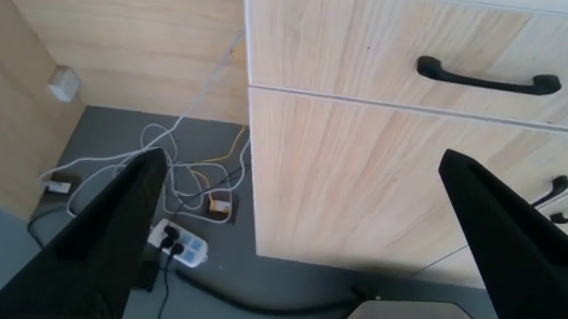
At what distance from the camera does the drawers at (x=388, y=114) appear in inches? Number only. 15.9
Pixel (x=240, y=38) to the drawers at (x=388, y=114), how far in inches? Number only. 24.0
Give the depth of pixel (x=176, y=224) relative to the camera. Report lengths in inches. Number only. 41.5
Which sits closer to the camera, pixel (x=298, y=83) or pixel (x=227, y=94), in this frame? pixel (x=298, y=83)
